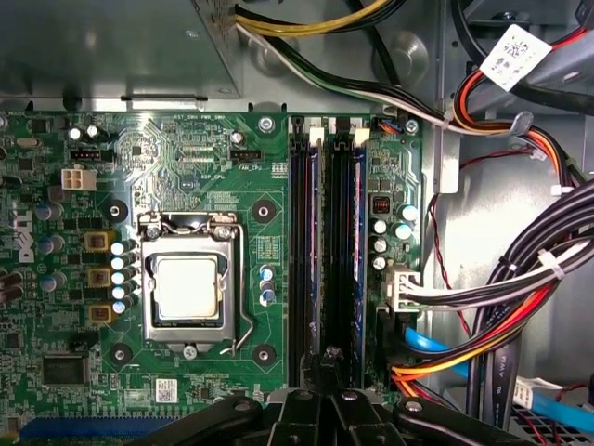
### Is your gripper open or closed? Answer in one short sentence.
My gripper looks closed, with its fingers together.

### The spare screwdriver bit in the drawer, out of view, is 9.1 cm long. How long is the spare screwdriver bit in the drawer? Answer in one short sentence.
The spare screwdriver bit is 9.1 cm long.

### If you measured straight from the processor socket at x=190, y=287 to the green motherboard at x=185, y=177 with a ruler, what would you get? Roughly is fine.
roughly 56 mm

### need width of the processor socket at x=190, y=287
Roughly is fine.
roughly 48 mm

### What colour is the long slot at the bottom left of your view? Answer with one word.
Blue

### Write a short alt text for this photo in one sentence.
A robot gripper reaches into an open desktop computer, with its processor, memory slots and bundled cables on show.

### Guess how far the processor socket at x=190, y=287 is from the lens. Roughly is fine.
roughly 184 mm

